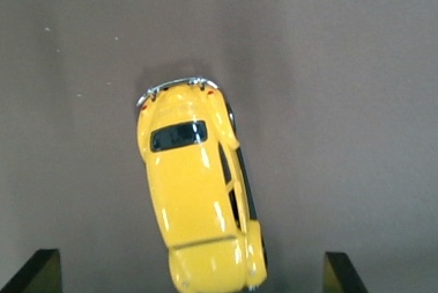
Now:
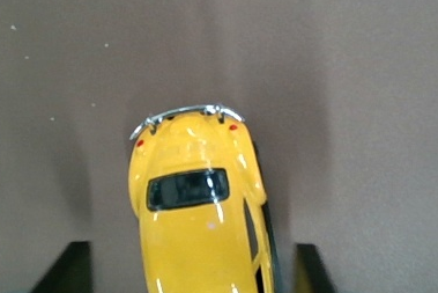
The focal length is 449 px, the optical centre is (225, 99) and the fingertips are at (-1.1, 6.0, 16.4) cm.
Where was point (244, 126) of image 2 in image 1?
[219, 91]
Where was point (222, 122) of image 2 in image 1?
[203, 89]
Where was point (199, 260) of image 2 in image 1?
[189, 185]
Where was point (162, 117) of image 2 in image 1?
[159, 88]
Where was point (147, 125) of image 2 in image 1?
[148, 95]
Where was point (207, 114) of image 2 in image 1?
[191, 84]
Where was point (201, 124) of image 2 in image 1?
[187, 91]
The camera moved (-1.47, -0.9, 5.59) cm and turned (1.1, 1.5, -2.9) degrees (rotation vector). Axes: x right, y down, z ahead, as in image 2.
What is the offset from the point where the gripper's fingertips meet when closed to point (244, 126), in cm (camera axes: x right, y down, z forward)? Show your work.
Same point in image 1: (219, 91)
Lens distortion: small
Corrected for the turn = (219, 91) rotated by (-1.1, -1.5, 2.9) degrees = (207, 99)
Shift in x = 207 - 244 = -37 px
Pixels from centre = 207 - 225 = -18 px
Depth = (focal length * move right - pixels from centre * move ahead) / shift = (449 * (-1.47) - (-18) * 5.59) / (-37) = (-660.03 - (-100.62)) / (-37) = -559.41 / (-37) = 15.1 cm
Right of the camera = (x - centre x) * depth / focal length = (244 - 225) * 15.1 / 449 = 0.6 cm
Down from the camera = (y - centre y) * depth / focal length = (126 - 99) * 15.1 / 449 = 0.9 cm
From the fingertips = (right, down, depth) - fingertips = (0.6, 0.9, 15.1) - (-1.1, 6.0, 16.4) = (1.7, -5.1, -1.3) cm
If I closed now, would that point be between the fingertips? no
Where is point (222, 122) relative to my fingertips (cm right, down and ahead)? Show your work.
Same point in image 1: (203, 89)
Lens distortion: small
Corrected for the turn = (203, 89) rotated by (-1.1, -1.5, 2.9) degrees = (192, 96)
Shift in x = 192 - 222 = -30 px
Pixels from centre = 192 - 225 = -33 px
Depth = (focal length * move right - pixels from centre * move ahead) / shift = (449 * (-1.47) - (-33) * 5.59) / (-30) = (-660.03 - (-184.47)) / (-30) = -475.56 / (-30) = 15.9 cm
Right of the camera = (x - centre x) * depth / focal length = (222 - 225) * 15.9 / 449 = -0.1 cm
Down from the camera = (y - centre y) * depth / focal length = (122 - 99) * 15.9 / 449 = 0.8 cm
From the fingertips = (right, down, depth) - fingertips = (-0.1, 0.8, 15.9) - (-1.1, 6.0, 16.4) = (1.0, -5.2, -0.5) cm
If I closed now, would that point be between the fingertips? no
